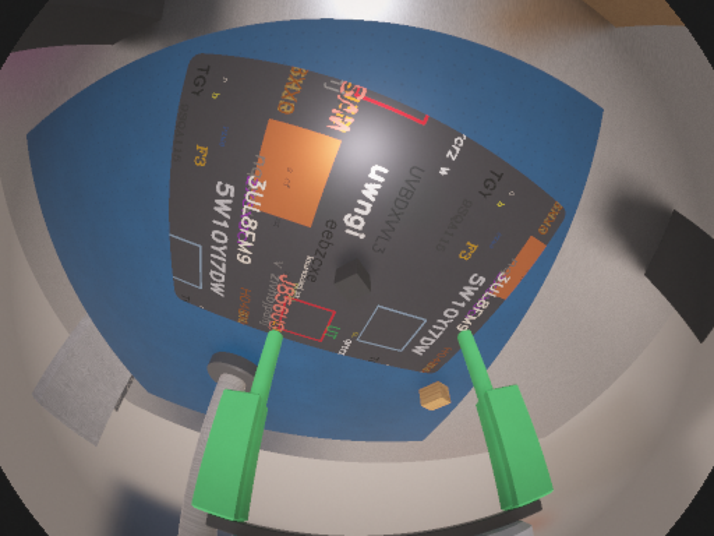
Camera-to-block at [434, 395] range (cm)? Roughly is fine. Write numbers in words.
Thirty-two centimetres.
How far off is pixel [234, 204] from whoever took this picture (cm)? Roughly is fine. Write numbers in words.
Nineteen centimetres.
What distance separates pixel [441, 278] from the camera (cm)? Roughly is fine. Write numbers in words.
Twenty-three centimetres.
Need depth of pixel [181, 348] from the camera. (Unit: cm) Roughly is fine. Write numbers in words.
Thirty-two centimetres.
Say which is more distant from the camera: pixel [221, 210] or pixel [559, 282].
Pixel [559, 282].
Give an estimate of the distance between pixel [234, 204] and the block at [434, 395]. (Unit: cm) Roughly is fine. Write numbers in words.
Thirty-five centimetres.
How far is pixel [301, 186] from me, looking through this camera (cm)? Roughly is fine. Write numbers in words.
Eighteen centimetres.
